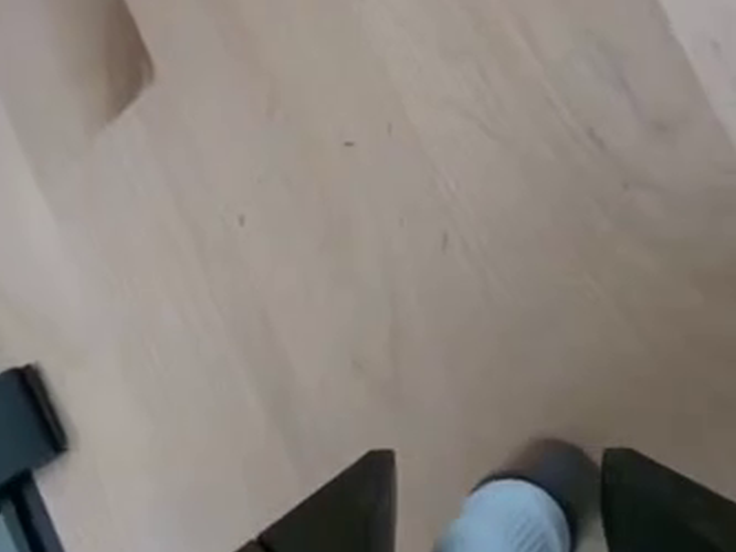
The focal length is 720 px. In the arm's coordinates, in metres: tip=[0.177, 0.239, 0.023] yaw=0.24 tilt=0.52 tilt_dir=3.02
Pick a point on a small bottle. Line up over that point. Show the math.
Small bottle: pixel (500, 550)
Going straight down, the gripper lands at: (497, 478)
Gap right in the picture ≈ 0.006 m
Gap up in the picture ≈ -0.004 m
Picture right, in the arm's axes = (cos(yaw), sin(yaw)) = (cos(0.24), sin(0.24)) = (0.971, 0.238)
Picture up, in the arm's axes = (-sin(yaw), cos(yaw)) = (-0.238, 0.971)
Move = gap right × picture right + gap up × picture up = 0.006 × (0.971, 0.238) + (-0.004) × (-0.238, 0.971) = (0.007, -0.002) m
Target = tip + move = (0.177, 0.239) + (0.007, -0.002) = (0.184, 0.237) m
Length of the move = √(0.007² + (-0.002)²) = 0.007 m
Lined up to begin with (within 0.02 m)? 0.007 < 0.02, so yes
